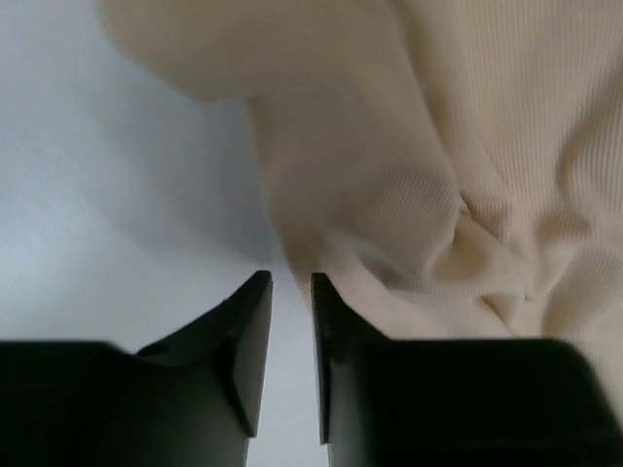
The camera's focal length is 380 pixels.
Depth to the point at 441,258, please.
[A] 0.063 m
[B] 0.107 m
[C] 0.183 m
[B] 0.107 m
Straight-line distance, the point at 343,318 to the point at 218,201?
[A] 0.014 m
[B] 0.031 m
[C] 0.067 m
[C] 0.067 m
What's the z-distance of the point at 113,46 from the camera?
[A] 0.068 m
[B] 0.028 m
[C] 0.106 m
[D] 0.043 m
[C] 0.106 m
Is the point at 54,380 less than 0.07 m away from where the picture was taken?
[A] No
[B] Yes
[B] Yes
